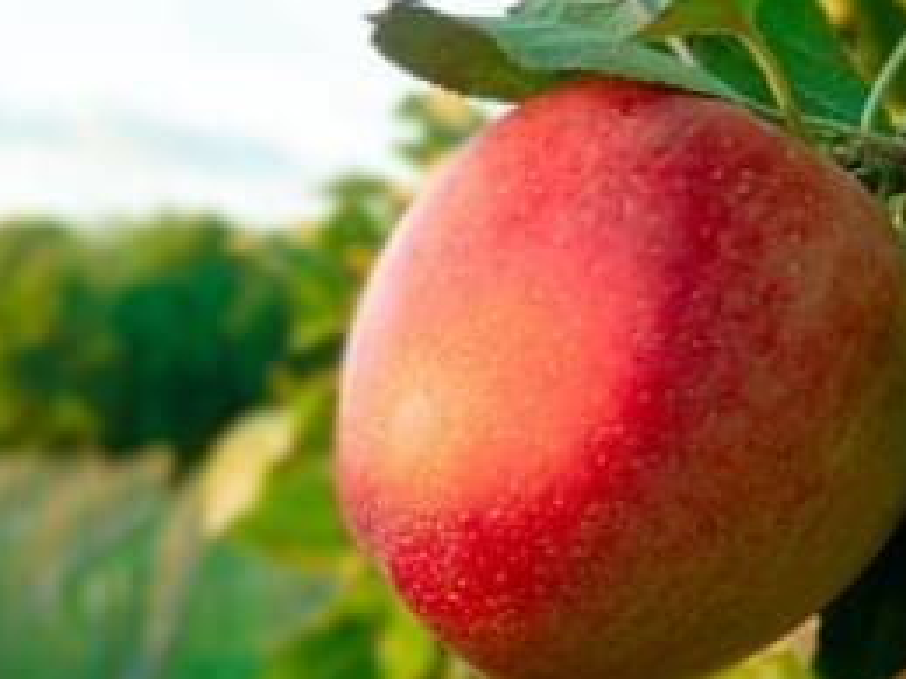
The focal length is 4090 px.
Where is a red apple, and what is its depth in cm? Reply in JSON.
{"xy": [631, 393], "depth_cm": 52.2}
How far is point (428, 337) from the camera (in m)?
0.526
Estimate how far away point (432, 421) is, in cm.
52.6
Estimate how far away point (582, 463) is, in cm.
52.3
